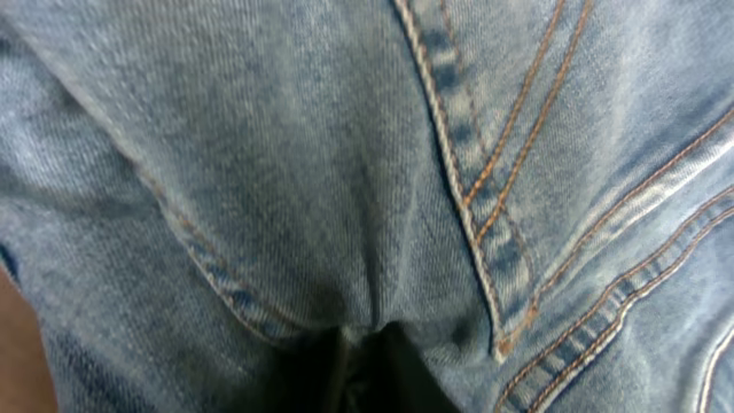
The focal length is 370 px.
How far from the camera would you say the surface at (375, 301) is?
It's roughly 3.6 inches from the lens.

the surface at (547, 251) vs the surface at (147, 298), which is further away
Farther: the surface at (547, 251)

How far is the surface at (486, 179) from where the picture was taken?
Approximately 3.9 inches.

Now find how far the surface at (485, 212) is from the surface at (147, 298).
About 3.3 inches apart.

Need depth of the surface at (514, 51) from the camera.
Around 3.9 inches.

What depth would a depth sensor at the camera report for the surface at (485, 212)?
Maybe 4.0 inches.

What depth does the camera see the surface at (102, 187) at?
That's 3.0 inches.

